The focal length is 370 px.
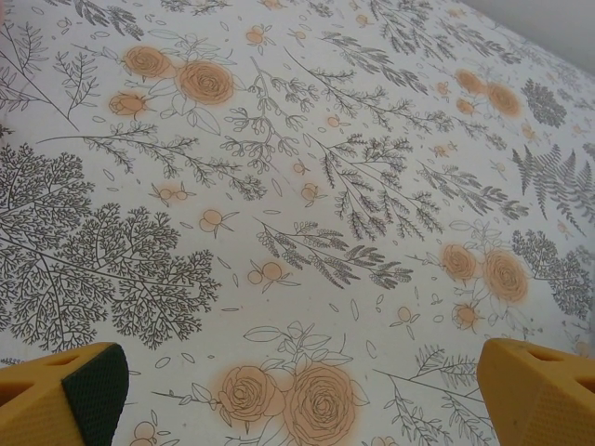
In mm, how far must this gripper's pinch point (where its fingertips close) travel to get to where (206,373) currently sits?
111

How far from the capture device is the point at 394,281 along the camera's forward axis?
9.52 inches

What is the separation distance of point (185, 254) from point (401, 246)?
144 mm

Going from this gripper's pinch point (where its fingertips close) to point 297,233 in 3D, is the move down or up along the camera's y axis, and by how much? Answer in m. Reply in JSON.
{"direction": "up", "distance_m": 0.028}

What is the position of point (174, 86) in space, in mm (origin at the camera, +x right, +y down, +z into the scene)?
(-81, -93, 248)

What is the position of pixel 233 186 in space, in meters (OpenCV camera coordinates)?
(-0.038, -0.023, 0.232)

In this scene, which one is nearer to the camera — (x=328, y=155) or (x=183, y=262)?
(x=183, y=262)

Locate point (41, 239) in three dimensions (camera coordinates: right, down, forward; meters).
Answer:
(-0.129, 0.008, 0.186)

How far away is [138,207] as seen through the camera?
208mm

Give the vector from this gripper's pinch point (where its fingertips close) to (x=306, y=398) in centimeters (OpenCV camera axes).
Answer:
(0.5, 5.9, 10.2)

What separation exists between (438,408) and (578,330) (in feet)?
0.480

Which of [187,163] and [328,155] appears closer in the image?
[187,163]

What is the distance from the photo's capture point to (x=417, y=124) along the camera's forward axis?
0.310 metres

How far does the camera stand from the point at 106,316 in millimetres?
181

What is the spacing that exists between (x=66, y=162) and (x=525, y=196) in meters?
0.350

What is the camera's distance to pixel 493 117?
13.72 inches

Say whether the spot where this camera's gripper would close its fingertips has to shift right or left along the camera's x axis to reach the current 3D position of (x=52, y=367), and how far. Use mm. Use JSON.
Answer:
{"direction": "left", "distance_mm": 53}

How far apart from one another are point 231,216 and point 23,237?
107mm

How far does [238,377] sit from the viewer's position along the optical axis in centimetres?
19.0

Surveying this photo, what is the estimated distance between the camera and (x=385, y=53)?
33.5 cm

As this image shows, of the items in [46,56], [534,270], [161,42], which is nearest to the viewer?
[46,56]

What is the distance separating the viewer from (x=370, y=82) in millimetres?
312

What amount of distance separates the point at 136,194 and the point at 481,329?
0.240 meters

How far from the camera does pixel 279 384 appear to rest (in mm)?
194

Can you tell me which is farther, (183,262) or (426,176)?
(426,176)

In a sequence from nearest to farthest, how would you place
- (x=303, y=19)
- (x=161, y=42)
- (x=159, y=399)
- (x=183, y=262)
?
(x=159, y=399), (x=183, y=262), (x=161, y=42), (x=303, y=19)

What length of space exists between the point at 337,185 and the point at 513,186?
0.565ft
